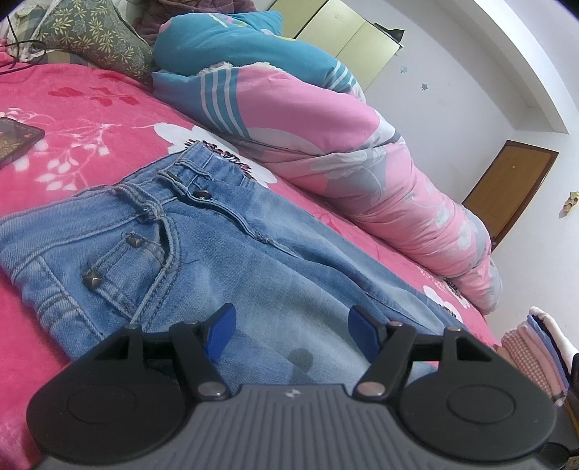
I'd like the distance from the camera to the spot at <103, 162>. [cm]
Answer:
~21.5 cm
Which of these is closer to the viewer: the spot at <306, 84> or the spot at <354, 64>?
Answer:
the spot at <306, 84>
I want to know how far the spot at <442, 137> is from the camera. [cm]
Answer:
~235.7 cm
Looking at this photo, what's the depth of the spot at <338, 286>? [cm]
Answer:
~24.6 cm
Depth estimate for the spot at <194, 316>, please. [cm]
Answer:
~13.6 cm
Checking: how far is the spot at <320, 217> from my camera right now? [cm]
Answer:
~53.6 cm
